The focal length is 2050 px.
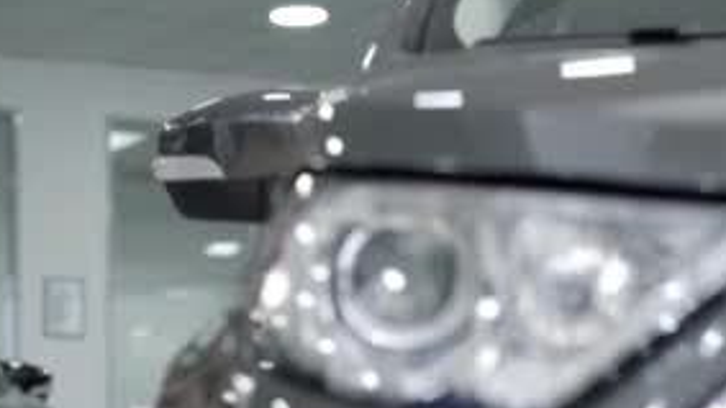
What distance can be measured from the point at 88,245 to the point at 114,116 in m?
0.89

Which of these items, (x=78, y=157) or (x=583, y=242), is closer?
(x=583, y=242)

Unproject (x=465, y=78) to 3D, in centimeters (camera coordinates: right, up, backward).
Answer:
(5, 6, -95)

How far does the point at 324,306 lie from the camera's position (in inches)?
34.2

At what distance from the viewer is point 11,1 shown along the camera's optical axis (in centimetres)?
1133

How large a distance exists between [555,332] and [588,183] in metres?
0.07

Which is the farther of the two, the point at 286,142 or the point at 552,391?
the point at 286,142

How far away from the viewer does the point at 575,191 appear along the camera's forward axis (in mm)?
855

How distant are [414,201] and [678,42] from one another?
1.08 feet

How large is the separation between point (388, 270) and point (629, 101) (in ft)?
0.41

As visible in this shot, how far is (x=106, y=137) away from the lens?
13.5 meters

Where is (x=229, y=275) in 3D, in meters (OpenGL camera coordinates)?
(-0.07, -0.04, -1.03)

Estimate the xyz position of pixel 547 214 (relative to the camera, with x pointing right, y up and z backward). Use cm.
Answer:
(8, 0, -85)

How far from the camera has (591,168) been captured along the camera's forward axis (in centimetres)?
85

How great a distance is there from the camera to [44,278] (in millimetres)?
13160

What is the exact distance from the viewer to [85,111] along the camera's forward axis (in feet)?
44.1

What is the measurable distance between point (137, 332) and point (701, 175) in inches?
509

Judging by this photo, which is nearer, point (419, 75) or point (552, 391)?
point (552, 391)

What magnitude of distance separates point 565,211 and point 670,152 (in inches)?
1.9

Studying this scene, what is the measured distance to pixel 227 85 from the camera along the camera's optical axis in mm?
14032

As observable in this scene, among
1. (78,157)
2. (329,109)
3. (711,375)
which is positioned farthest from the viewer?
(78,157)

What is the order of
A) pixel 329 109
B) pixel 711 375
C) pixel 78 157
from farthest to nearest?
pixel 78 157, pixel 329 109, pixel 711 375

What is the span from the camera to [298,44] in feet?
41.8
